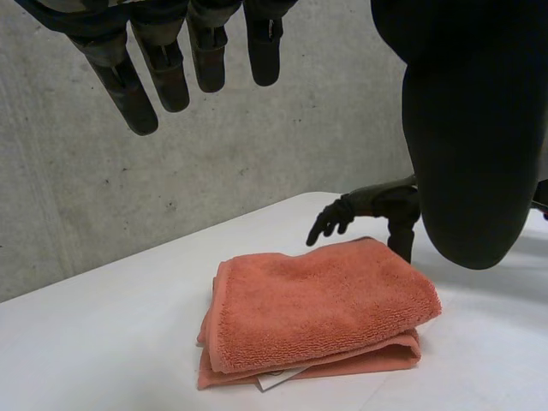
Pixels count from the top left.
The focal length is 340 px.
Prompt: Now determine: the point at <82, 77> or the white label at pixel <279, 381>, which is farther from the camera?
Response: The point at <82, 77>.

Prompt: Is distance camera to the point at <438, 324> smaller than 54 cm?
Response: Yes.

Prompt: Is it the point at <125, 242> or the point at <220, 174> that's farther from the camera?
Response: The point at <220, 174>.

